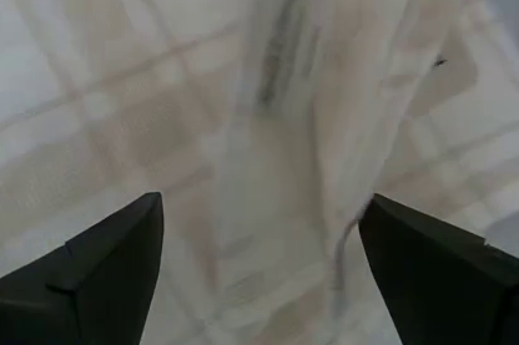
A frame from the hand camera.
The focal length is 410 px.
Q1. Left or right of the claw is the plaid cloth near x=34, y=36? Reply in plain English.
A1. Compared with the jaws, the plaid cloth near x=34, y=36 is off to the left.

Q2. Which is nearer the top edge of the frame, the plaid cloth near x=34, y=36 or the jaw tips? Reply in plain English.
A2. The plaid cloth near x=34, y=36 is closer to the top edge than the jaw tips.

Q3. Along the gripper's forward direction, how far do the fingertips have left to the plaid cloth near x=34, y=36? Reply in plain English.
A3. Along where the gripper points, the separation between its tips and the plaid cloth near x=34, y=36 is 3.5 cm.

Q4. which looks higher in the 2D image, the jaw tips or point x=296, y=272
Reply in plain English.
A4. The jaw tips are higher in the 2D image.

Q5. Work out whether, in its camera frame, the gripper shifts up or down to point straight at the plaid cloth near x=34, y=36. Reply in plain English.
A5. In image space, the end effector points at the plaid cloth near x=34, y=36 after moving up.

